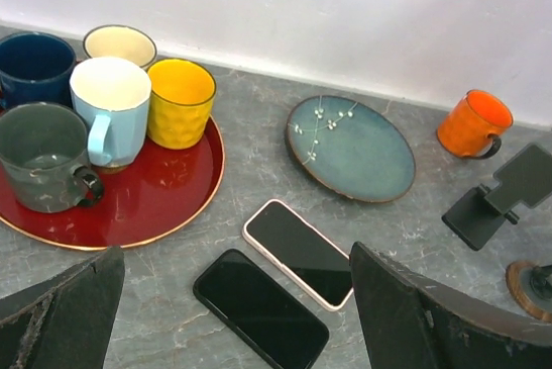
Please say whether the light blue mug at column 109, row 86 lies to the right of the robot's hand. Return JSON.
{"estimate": false}
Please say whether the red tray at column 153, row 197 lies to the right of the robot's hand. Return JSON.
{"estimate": false}
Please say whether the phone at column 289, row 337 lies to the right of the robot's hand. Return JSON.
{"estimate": true}
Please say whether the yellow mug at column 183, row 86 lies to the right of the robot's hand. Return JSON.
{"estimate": false}
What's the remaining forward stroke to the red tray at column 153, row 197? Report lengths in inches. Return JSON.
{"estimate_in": 9.2}
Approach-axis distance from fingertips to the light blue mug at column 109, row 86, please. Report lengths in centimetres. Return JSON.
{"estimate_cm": 27.8}
